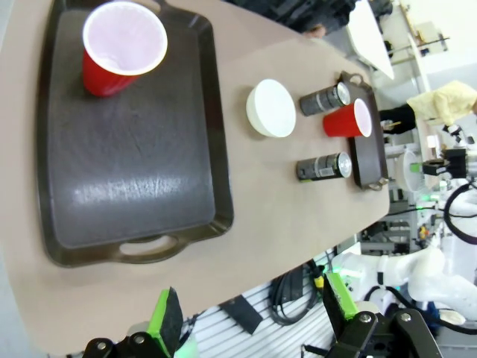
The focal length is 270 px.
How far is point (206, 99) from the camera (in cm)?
45.0
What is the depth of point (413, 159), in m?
0.698
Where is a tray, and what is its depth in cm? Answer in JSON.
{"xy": [133, 168], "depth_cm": 36.8}
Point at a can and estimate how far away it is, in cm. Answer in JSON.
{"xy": [333, 165], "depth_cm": 48.8}
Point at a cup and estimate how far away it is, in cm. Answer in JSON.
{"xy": [124, 37], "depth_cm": 29.0}
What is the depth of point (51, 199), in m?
0.289
